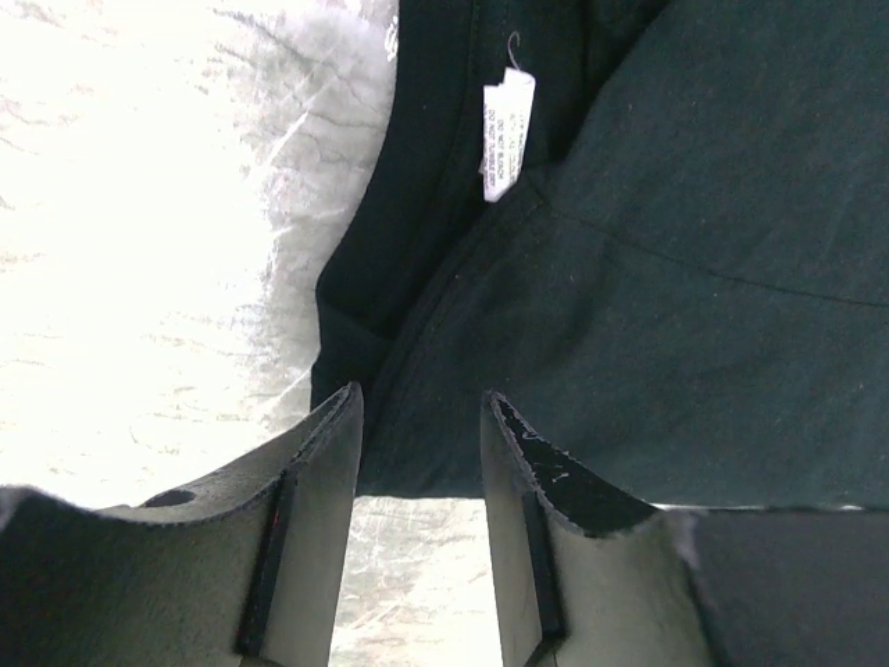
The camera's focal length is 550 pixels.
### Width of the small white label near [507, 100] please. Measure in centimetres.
Best guess: 1.1 centimetres.

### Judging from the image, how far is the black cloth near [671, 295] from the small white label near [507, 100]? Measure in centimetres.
~8.4 centimetres

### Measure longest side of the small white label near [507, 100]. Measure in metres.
0.034 metres or so.

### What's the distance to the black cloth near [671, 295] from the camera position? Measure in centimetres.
It's roughly 17.6 centimetres from the lens.

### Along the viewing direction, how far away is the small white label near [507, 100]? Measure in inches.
Maybe 5.3 inches.

